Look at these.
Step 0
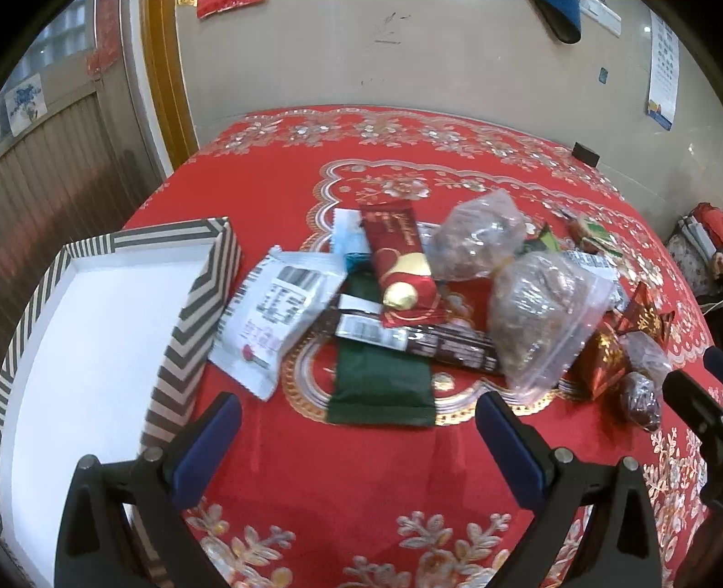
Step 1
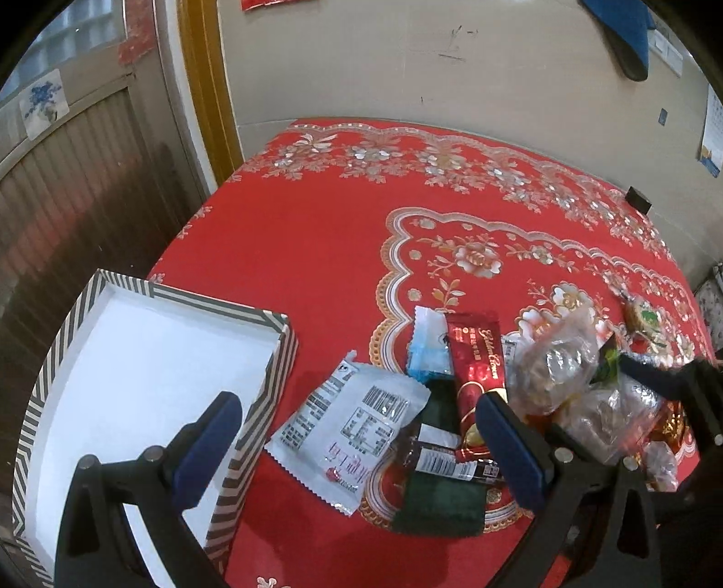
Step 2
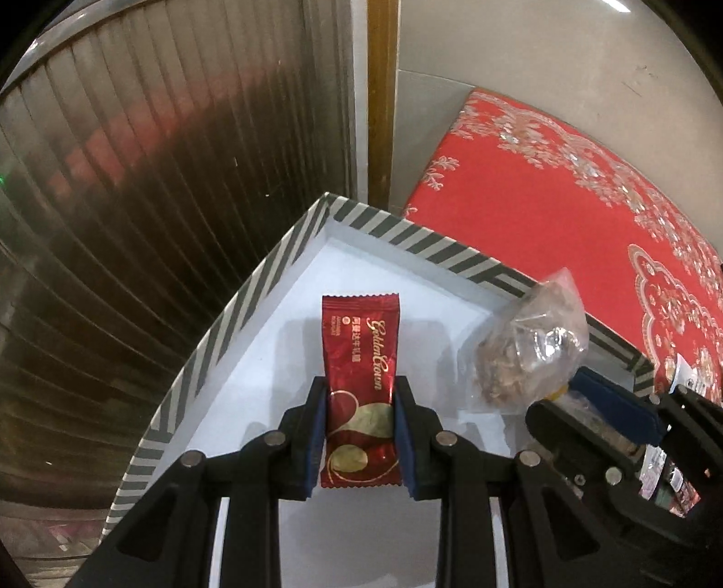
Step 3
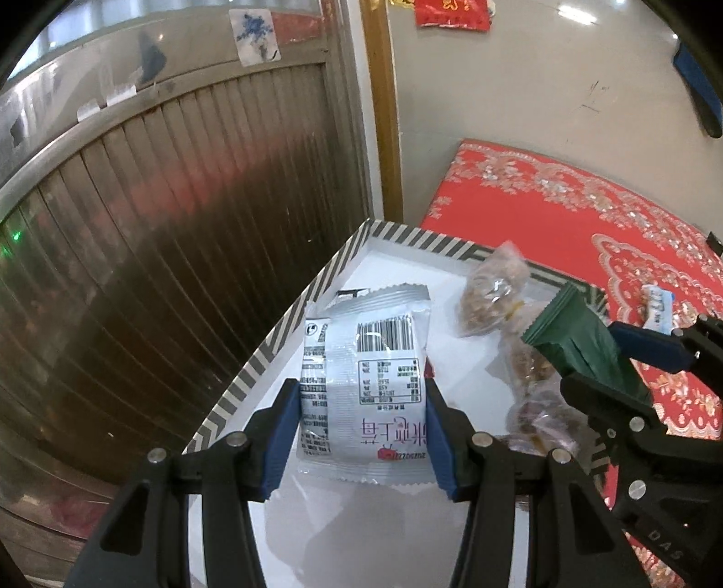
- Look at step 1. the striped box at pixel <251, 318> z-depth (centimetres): 16.0
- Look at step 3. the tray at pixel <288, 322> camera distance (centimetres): 18.5
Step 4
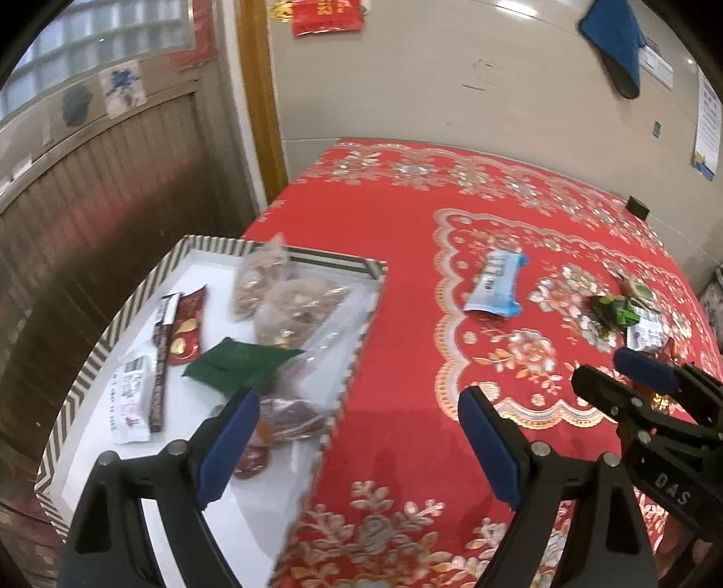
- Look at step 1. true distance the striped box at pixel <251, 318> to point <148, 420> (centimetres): 11.1
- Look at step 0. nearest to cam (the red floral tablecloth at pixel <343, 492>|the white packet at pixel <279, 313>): red floral tablecloth
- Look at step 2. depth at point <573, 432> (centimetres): 7.0
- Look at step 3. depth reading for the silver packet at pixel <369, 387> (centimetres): 10.3
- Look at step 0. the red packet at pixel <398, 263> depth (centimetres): 14.5
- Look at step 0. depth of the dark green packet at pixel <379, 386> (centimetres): 12.8
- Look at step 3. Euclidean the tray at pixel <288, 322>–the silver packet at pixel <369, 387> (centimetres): 9.9
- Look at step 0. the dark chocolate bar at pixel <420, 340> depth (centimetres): 13.3
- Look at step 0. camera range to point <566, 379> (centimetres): 13.9
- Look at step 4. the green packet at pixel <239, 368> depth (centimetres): 16.0
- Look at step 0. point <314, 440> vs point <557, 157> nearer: point <314, 440>
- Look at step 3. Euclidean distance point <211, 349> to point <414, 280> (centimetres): 24.8
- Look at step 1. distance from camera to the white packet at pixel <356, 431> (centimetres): 13.2
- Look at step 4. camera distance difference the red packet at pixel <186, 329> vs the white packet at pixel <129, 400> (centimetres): 6.1
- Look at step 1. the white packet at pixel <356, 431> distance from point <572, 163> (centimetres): 70.0
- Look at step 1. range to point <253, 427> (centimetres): 12.1
